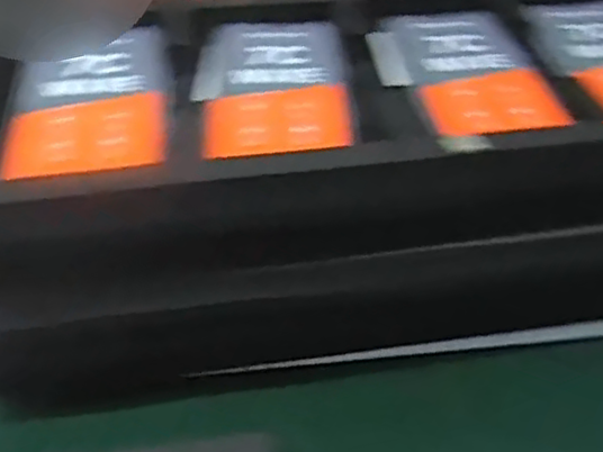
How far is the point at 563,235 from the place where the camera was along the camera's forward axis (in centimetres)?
43.1

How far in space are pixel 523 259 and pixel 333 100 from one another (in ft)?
0.477

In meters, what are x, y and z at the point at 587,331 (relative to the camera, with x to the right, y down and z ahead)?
(0.196, 0.072, 0.514)

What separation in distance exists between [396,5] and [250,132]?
0.591 ft

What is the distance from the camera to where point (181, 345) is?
46.4cm

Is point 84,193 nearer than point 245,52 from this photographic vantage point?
Yes

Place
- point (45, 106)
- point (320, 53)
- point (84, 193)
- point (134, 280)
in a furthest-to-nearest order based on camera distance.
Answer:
point (320, 53), point (45, 106), point (134, 280), point (84, 193)

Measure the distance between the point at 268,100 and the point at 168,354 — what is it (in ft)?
0.535

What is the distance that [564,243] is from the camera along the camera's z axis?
0.436 metres

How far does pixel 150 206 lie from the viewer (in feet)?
1.227

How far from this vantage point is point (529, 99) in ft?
1.464

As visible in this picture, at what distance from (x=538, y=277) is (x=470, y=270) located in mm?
49

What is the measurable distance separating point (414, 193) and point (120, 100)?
0.181m

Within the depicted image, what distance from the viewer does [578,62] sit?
1.577 feet

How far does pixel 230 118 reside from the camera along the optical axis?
1.417 feet

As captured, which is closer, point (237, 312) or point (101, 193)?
point (101, 193)

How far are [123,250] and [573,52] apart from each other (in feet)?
1.018

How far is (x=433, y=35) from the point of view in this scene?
508mm

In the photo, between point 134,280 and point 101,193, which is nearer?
point 101,193

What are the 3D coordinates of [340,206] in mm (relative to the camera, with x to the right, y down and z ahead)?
(20, -10, 389)

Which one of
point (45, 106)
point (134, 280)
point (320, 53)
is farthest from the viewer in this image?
point (320, 53)

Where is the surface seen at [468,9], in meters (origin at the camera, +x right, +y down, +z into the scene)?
(0.118, -0.153, 0.531)

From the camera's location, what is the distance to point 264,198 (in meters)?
0.376
